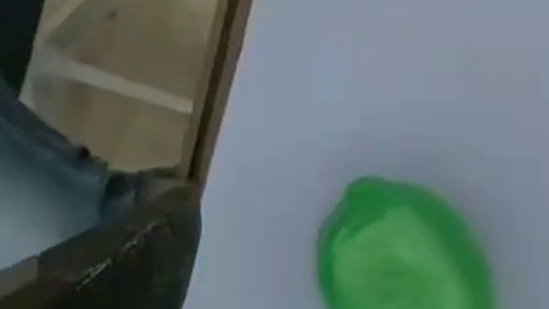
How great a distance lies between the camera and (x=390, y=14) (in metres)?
0.27

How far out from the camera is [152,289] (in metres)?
0.09

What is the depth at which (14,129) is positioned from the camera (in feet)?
1.87

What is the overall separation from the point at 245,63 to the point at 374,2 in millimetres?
73

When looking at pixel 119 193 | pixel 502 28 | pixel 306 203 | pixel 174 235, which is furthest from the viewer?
pixel 119 193

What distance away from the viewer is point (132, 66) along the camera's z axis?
1.28 m

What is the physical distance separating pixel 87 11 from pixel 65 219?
0.81m

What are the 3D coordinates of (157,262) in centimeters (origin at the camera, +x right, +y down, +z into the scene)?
(-1.8, 1.7, 9.1)

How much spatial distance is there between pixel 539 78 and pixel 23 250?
479 millimetres

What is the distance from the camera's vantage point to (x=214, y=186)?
0.30 metres

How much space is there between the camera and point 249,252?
28.8cm

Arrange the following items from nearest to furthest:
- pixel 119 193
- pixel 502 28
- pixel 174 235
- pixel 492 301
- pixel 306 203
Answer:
1. pixel 174 235
2. pixel 492 301
3. pixel 502 28
4. pixel 306 203
5. pixel 119 193

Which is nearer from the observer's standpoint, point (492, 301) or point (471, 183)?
point (492, 301)

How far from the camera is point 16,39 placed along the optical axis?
2.167ft

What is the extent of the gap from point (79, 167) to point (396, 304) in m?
0.45

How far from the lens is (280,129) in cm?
28.5

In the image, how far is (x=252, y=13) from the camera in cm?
29.4

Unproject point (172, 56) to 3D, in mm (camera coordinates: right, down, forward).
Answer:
(-216, -214, 1241)

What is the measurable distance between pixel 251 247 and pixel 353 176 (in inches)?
2.48

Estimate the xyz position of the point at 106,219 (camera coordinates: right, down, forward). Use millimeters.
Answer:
(-161, 62, 579)

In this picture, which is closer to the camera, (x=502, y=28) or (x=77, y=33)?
(x=502, y=28)

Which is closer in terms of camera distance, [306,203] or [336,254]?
[336,254]

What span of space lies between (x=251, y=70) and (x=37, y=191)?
1.130 ft
